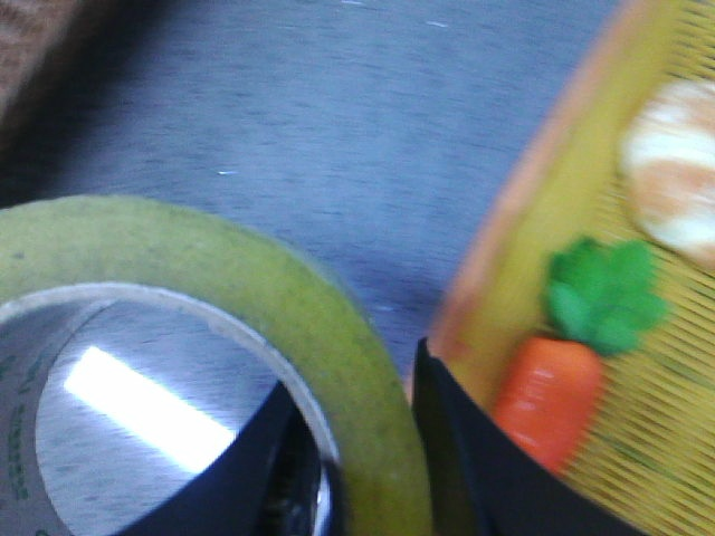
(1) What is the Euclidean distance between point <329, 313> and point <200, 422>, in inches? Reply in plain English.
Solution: Measured in 3D, the distance from point <329, 313> to point <200, 422> is 8in.
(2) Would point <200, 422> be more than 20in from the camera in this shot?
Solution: No
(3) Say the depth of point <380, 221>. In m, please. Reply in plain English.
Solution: Measured from the camera, point <380, 221> is 0.31m away.
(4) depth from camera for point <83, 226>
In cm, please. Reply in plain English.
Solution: Point <83, 226> has a depth from the camera of 9cm.
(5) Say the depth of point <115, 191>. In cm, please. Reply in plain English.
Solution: From where the picture was taken, point <115, 191> is about 31cm away.
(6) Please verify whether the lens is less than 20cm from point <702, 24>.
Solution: No
